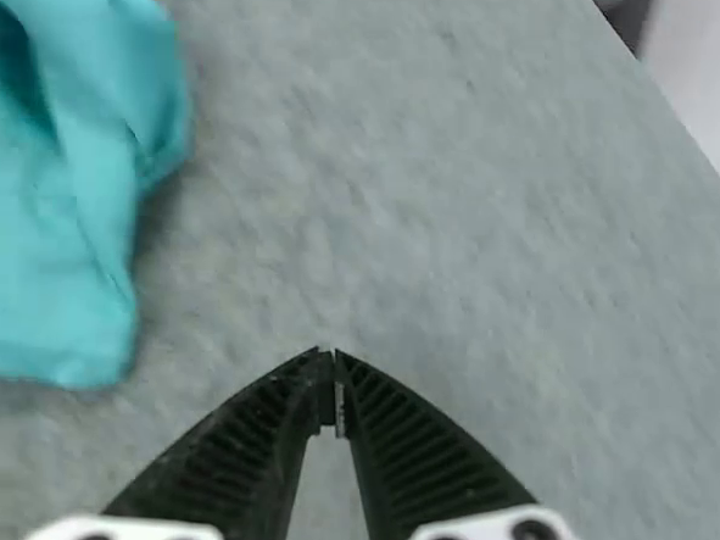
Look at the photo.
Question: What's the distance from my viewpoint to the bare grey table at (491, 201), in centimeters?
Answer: 35.3 centimeters.

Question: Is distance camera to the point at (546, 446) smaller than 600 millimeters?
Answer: Yep.

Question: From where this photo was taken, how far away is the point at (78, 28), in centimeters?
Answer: 18.7 centimeters.

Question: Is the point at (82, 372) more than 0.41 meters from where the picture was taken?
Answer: Nope.

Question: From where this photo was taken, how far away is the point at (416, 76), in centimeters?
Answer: 33.4 centimeters.

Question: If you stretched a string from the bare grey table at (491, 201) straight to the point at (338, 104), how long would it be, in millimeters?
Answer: 117 millimeters.

